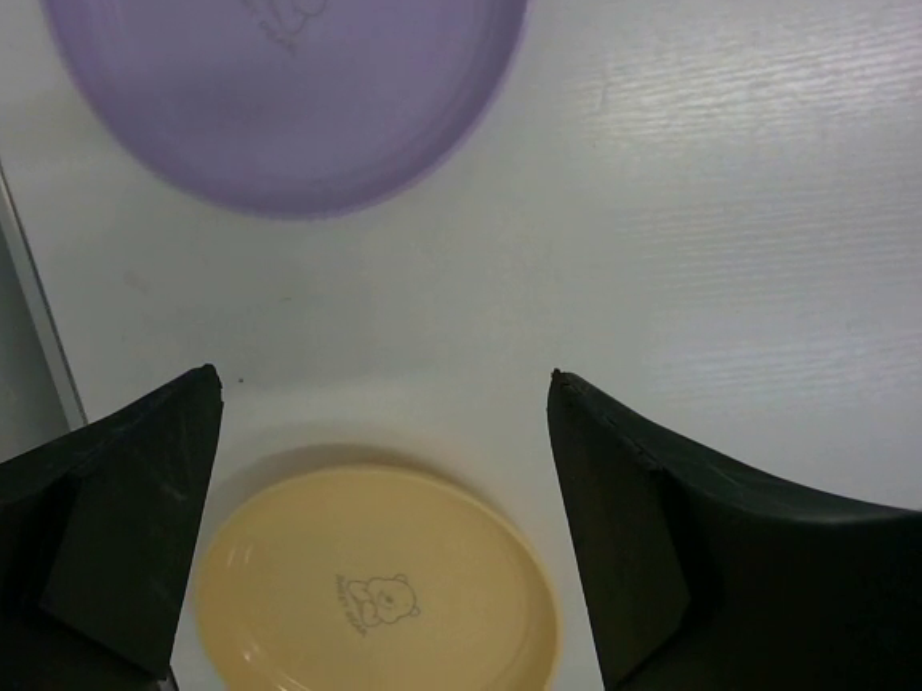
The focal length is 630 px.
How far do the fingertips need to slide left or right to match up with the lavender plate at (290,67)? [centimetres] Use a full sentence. Laterally, the lavender plate at (290,67) lies away from the gripper tips by 4.6 cm to the left.
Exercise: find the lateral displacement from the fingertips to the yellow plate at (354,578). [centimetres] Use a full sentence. The arm's lateral step to align the jaws with the yellow plate at (354,578) is 2.7 cm to the left.
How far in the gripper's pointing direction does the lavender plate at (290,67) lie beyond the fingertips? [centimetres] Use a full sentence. Along the gripper's pointing direction, the lavender plate at (290,67) lies ahead of the fingertips by 17.3 cm.
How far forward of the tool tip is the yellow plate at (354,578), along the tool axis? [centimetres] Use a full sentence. The gripper's remaining advance to be level with the yellow plate at (354,578) is 2.8 cm.
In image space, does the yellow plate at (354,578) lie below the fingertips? Yes.
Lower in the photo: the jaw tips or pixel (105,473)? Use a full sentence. Pixel (105,473) is lower in the photo.
